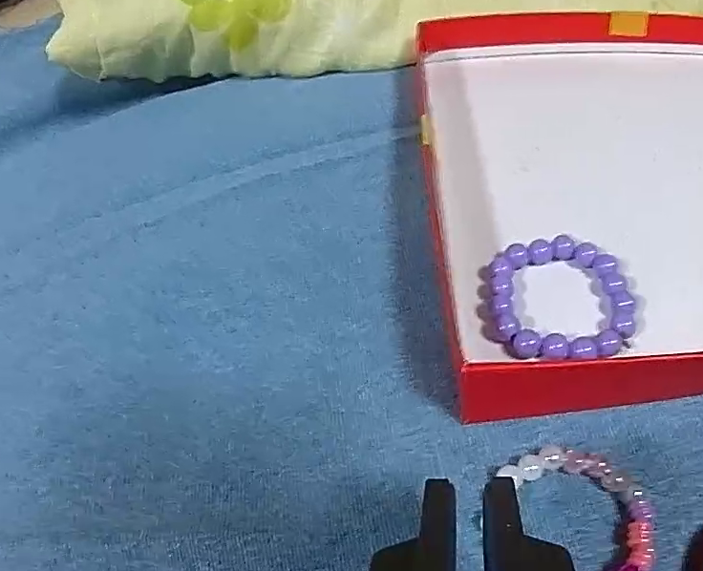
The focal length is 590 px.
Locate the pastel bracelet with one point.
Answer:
(613, 502)

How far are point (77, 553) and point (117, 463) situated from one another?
0.036 meters

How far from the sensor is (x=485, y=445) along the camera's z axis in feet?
0.566

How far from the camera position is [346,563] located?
0.154m

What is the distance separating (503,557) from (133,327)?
191 mm

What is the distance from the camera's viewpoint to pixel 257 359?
21.2 centimetres

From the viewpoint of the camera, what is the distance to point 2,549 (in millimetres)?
173

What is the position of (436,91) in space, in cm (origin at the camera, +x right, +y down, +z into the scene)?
(4.6, -11.3, 32.3)

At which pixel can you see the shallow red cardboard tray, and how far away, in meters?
[651,383], 0.160 meters

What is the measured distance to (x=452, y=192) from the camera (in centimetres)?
25.4

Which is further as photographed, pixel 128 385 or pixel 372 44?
pixel 372 44

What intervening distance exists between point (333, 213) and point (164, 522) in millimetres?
151

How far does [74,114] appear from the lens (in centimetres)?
41.7

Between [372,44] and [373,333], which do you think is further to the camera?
[372,44]

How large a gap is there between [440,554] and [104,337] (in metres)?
0.191

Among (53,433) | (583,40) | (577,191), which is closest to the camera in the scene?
(53,433)

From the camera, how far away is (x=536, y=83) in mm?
315

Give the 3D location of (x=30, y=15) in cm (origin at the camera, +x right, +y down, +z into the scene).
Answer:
(-36.5, -29.9, 52.6)

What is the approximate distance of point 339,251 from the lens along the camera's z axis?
245 mm
